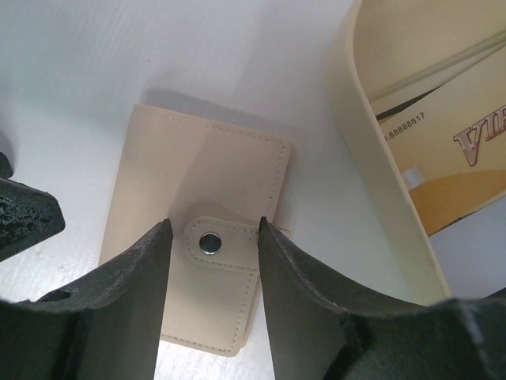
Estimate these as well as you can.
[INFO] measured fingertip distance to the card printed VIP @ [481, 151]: 123 mm
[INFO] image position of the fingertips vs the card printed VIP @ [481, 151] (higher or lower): lower
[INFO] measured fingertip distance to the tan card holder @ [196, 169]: 28 mm
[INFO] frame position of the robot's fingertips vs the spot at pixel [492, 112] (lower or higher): lower
